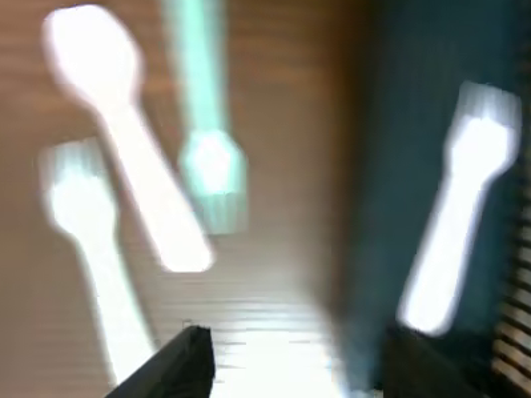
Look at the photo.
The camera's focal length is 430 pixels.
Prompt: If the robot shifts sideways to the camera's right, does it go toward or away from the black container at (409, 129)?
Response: toward

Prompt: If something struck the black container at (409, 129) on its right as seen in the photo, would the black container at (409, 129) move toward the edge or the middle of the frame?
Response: the middle

